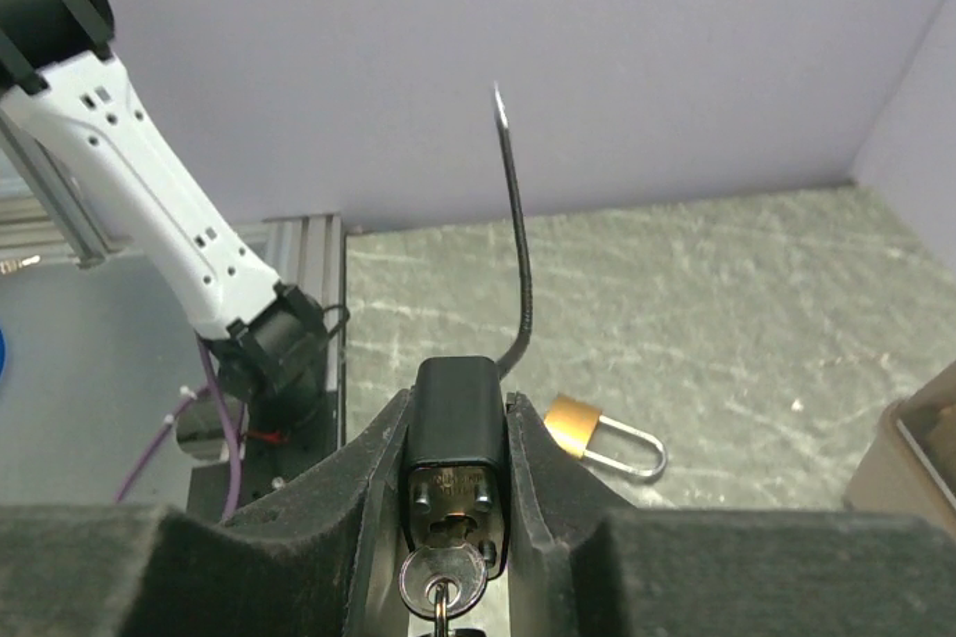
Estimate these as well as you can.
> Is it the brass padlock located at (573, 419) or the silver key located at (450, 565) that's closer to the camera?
silver key
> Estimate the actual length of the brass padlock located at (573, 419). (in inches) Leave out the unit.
4.5
